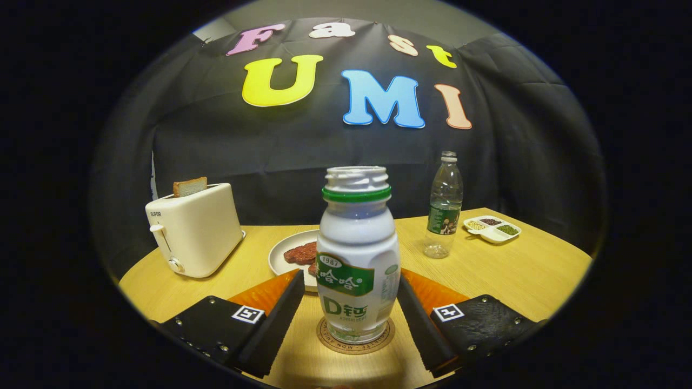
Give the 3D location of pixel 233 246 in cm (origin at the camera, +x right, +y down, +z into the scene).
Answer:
(-26.7, 11.7, 32.4)

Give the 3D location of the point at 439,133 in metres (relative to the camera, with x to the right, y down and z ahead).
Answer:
(0.371, -0.332, 0.631)

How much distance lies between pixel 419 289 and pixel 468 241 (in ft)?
1.07

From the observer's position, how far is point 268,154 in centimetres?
49.8

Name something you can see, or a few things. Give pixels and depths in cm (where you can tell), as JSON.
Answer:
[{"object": "coaster", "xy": [356, 347]}, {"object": "bottle", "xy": [356, 254], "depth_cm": 8.5}]

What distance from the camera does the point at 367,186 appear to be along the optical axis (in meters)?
0.09

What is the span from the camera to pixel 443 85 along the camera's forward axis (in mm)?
597

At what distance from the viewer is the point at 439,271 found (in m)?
0.24

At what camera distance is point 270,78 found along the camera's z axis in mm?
431

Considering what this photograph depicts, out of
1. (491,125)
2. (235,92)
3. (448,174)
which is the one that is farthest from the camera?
(491,125)

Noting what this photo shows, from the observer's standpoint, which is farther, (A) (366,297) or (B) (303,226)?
(B) (303,226)

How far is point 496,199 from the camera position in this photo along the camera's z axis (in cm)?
76.0

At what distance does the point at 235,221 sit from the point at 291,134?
34.5 centimetres

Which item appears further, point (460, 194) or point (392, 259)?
point (460, 194)

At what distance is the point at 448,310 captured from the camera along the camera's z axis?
0.06 metres

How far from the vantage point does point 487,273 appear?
206 mm

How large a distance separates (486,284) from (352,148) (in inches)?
21.78

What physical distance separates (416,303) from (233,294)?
0.26 m
